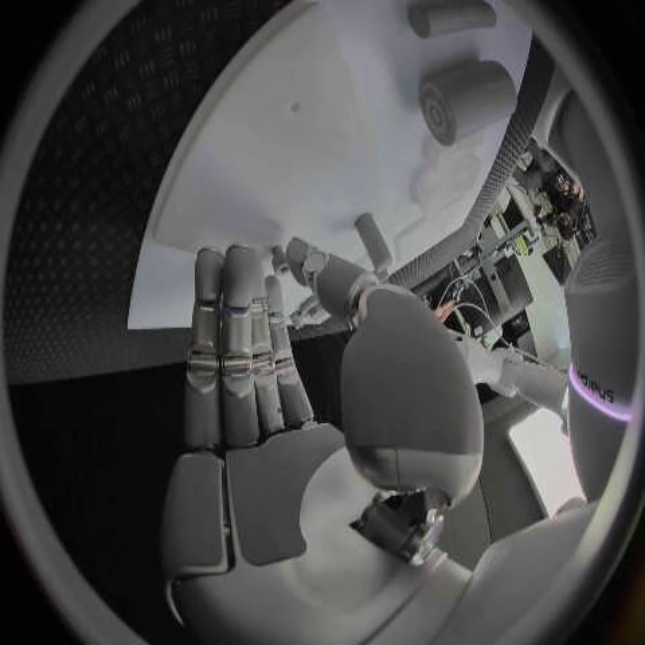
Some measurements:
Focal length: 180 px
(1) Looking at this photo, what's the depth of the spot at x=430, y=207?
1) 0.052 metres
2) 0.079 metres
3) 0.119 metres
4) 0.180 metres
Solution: 4
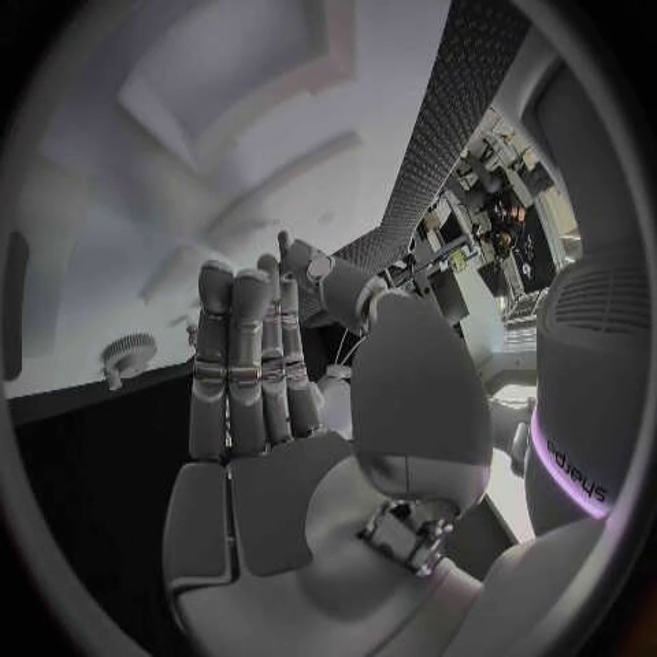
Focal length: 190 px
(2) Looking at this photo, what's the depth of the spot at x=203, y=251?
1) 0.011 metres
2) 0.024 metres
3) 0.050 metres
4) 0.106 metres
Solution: 4
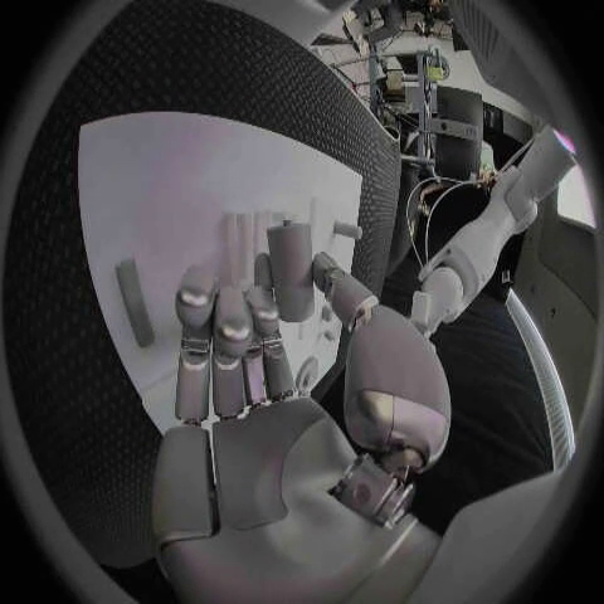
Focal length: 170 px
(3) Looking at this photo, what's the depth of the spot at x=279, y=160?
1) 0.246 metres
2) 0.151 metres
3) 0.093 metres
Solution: 2
